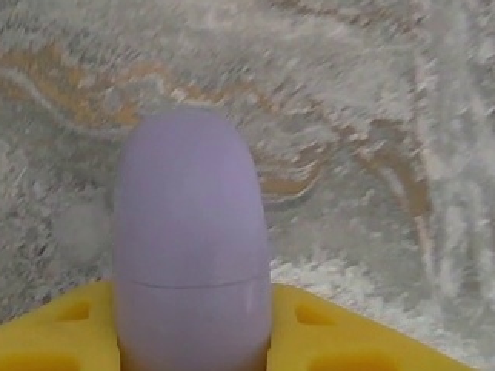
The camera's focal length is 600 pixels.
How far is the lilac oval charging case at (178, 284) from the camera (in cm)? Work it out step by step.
True span ≈ 1.9 cm
Endpoints: (114, 284), (269, 284)
Span in pixels = 269 - 114 = 155 px
Distance from the camera = focal length * true span / span in pixels = 600 * 1.9 / 155 = 7.4 cm
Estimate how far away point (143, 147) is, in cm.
7.7
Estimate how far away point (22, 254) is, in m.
0.12
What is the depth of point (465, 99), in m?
0.19
